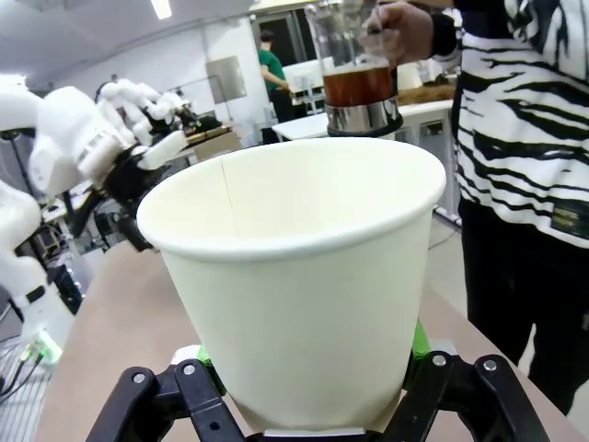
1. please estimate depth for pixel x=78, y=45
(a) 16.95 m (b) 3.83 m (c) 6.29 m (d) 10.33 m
b
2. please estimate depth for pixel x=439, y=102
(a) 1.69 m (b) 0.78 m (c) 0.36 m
a
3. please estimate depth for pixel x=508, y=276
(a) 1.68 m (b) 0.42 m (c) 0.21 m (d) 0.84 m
b
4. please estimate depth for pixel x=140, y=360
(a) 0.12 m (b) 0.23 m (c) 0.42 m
c
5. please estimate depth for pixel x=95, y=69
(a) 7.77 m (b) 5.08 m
b
